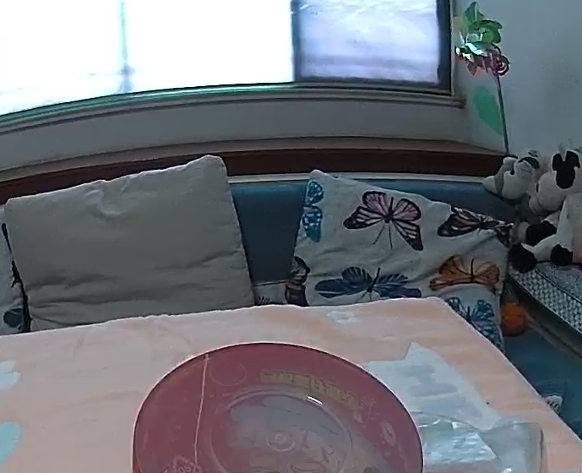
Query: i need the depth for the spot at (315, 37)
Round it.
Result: 2.11 meters
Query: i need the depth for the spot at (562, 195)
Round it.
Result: 1.32 meters
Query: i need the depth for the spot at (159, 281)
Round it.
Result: 1.24 meters
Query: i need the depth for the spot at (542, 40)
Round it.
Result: 1.54 meters
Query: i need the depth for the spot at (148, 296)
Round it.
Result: 1.23 meters
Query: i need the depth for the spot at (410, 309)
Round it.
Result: 0.68 meters
